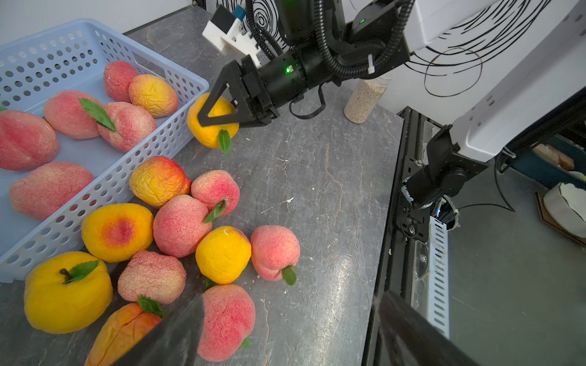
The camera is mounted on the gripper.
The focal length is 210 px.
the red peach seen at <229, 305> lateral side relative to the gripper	Left.
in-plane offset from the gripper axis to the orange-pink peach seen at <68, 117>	31.8 cm to the left / 3.6 cm up.
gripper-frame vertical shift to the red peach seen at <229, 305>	11.7 cm down.
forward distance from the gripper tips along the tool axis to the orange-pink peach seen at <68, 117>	24.0 cm.
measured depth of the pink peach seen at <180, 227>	24.6 cm.
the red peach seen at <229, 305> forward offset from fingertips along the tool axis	7.7 cm.
